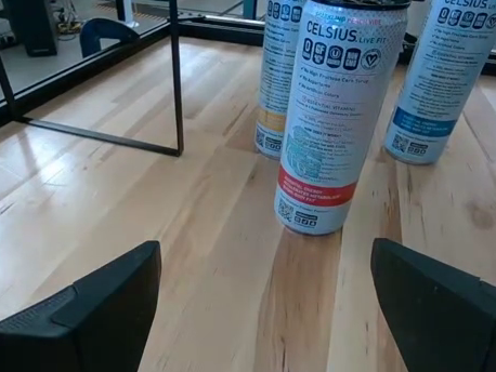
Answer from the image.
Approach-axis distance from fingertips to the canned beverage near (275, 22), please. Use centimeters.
21.5 cm.
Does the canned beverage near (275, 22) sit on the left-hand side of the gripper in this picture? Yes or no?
No.
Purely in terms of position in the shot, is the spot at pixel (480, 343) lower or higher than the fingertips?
Lower.
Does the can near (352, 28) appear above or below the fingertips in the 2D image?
Above.
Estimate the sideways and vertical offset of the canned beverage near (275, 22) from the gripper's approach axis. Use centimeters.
Right 2.3 cm and up 9.2 cm.
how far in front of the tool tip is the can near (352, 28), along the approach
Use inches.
3.7 in.
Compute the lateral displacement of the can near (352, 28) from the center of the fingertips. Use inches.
Right 1.9 in.
